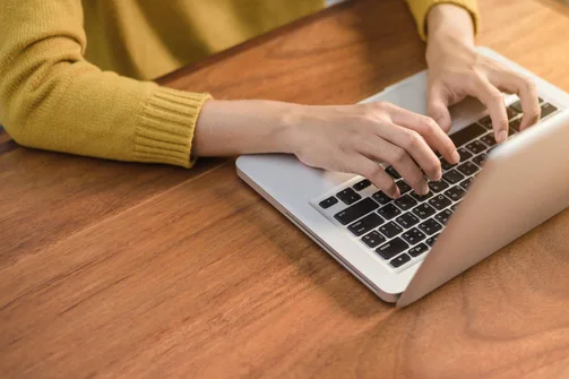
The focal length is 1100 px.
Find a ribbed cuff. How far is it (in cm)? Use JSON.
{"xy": [167, 127], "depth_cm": 105.3}
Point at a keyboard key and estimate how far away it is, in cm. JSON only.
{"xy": [356, 210], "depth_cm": 98.5}
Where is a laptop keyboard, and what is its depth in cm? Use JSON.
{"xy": [413, 209], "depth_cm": 98.5}
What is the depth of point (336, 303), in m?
0.93
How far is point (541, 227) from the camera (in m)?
0.99
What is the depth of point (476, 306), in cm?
92.4
